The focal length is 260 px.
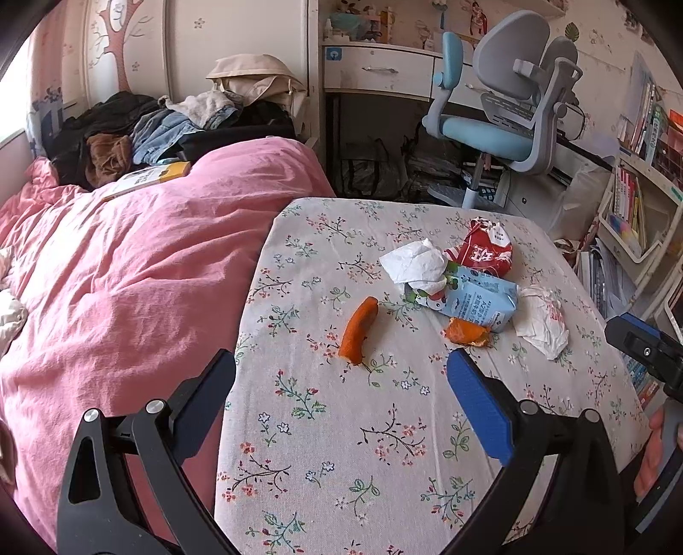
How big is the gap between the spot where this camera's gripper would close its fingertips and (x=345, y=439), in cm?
9.8

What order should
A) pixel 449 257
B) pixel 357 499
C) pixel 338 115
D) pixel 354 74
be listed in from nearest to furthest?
pixel 357 499 < pixel 449 257 < pixel 354 74 < pixel 338 115

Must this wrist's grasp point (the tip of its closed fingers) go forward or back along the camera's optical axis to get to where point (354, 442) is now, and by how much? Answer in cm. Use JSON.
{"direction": "forward", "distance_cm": 4.1}

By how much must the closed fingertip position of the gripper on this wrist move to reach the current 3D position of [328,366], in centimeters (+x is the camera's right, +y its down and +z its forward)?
(-1.0, 4.3, 9.0)

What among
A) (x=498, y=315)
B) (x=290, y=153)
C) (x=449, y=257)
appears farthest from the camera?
(x=290, y=153)

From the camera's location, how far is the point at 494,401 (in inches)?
2.72

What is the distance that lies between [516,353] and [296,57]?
1030 millimetres

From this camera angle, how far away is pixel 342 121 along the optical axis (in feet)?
4.308

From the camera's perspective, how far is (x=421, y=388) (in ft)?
0.675

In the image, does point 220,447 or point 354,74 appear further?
point 354,74

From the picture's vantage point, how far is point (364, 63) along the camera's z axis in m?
0.717

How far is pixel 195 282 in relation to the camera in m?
0.254

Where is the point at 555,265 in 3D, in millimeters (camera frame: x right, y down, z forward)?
(362, -20, 330)

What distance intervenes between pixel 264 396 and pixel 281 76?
85.6cm

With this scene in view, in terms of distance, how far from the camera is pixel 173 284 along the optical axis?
24.0cm

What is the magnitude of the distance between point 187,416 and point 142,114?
109.3cm

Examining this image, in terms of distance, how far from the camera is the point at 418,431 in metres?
0.177

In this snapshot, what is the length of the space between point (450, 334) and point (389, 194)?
3.802ft

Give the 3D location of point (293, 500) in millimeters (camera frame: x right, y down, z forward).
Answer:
(-32, 157, 133)

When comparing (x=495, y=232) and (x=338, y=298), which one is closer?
(x=338, y=298)

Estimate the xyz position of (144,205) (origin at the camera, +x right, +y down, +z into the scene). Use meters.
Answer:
(-0.338, -0.125, 0.350)

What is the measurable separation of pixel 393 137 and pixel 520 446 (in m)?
1.559

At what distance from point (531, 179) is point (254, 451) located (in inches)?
46.53

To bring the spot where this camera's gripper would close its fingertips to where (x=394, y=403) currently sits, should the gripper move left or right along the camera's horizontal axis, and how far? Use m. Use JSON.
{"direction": "right", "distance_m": 0.046}

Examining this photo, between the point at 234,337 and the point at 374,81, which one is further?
the point at 374,81

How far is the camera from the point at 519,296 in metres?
0.263

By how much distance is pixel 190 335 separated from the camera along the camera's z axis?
0.727 feet
